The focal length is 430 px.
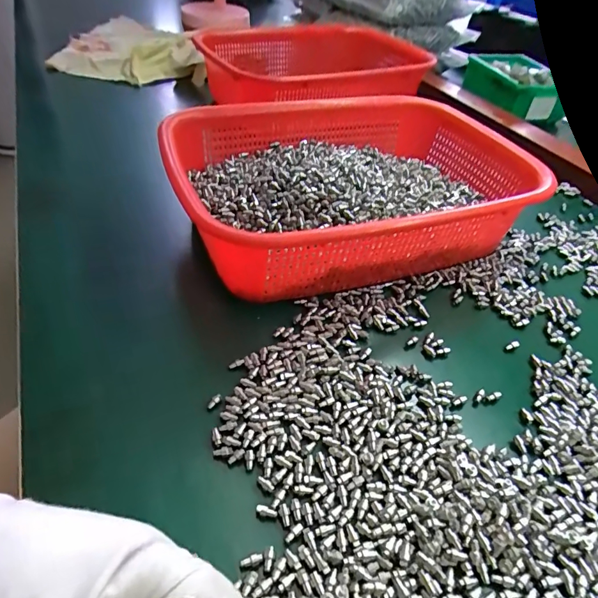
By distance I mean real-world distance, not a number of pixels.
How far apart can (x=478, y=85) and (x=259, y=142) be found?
0.433 meters

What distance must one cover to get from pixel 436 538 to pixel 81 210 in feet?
3.146

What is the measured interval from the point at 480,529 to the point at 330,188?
0.241 m

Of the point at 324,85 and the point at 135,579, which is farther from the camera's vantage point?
the point at 324,85

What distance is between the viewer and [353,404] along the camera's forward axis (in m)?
0.253

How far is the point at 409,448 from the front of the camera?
236 millimetres

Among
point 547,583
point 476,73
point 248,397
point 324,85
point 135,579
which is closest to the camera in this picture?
point 135,579

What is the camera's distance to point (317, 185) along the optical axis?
333 mm

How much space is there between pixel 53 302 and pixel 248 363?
94.6cm

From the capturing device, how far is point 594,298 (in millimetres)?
347

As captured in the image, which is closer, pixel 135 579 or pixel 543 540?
pixel 135 579

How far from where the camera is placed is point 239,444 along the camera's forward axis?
23.0cm

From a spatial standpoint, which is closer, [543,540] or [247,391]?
[543,540]

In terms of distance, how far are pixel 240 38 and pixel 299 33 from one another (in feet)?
0.328

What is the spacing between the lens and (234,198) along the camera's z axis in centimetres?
35.0

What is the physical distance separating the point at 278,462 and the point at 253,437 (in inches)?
0.75

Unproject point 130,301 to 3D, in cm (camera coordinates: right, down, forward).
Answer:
(-41.2, 0.5, 105.9)

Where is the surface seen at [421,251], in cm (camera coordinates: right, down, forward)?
(9.1, -3.5, 32.1)

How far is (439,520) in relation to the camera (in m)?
0.205

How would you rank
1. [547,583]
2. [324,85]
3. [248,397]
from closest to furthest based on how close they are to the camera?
[547,583]
[248,397]
[324,85]

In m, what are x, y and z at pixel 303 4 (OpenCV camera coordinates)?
(0.010, -0.588, 0.865)

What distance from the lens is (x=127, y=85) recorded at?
631 millimetres

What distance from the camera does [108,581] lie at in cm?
13.1
